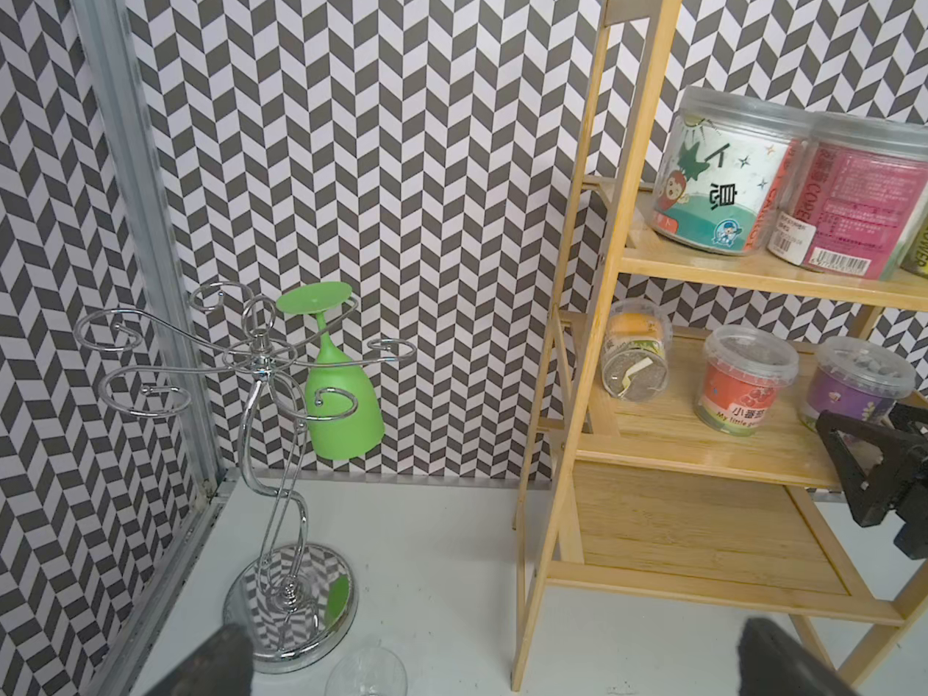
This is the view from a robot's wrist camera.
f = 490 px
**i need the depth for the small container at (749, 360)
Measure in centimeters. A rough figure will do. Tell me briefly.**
The small container at (749, 360) appears at a camera distance of 39 cm.

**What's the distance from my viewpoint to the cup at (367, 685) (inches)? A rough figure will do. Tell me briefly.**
In camera coordinates, the cup at (367, 685) has a depth of 20 in.

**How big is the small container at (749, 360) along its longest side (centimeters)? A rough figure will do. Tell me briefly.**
Lengthwise, the small container at (749, 360) comes in at around 9 cm.

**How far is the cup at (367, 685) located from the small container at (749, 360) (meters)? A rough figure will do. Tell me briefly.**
Between the cup at (367, 685) and the small container at (749, 360), the distance is 0.47 m.

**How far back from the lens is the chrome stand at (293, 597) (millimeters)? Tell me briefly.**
The distance from the camera to the chrome stand at (293, 597) is 567 mm.

